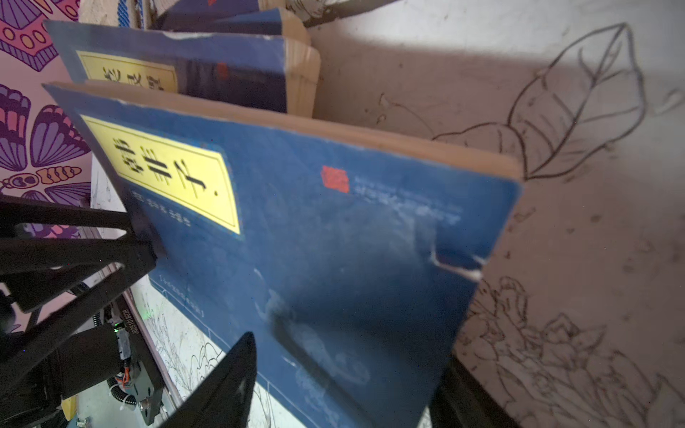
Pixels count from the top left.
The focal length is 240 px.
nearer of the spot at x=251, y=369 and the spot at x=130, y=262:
the spot at x=251, y=369
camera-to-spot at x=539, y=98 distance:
7.6 centimeters
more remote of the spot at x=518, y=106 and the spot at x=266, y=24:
the spot at x=266, y=24
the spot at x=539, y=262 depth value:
7.9 centimeters
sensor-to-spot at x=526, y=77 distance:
7.8 centimeters
